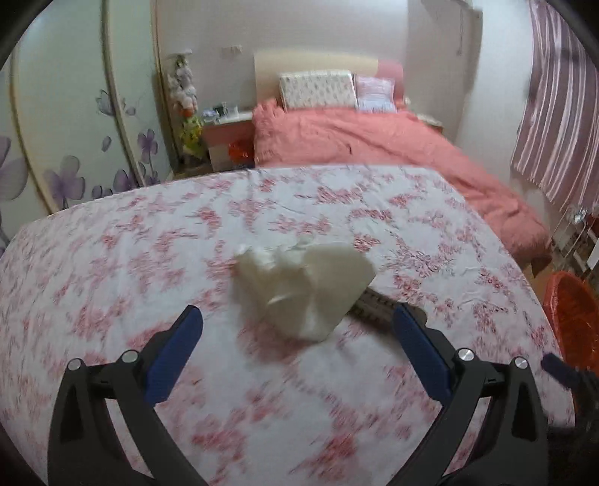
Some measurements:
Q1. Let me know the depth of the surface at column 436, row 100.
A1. 198.8 cm from the camera.

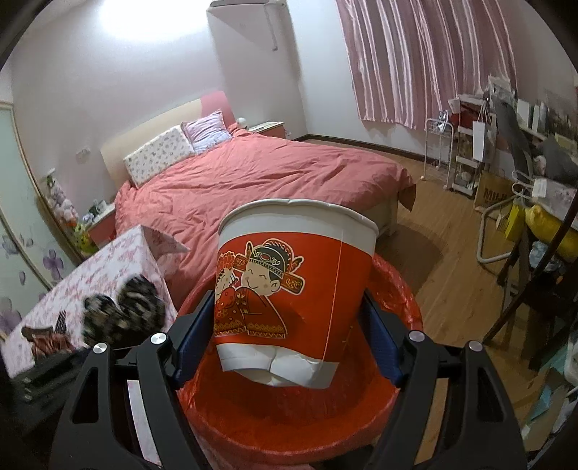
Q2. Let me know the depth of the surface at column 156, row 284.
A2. 33.2 cm from the camera.

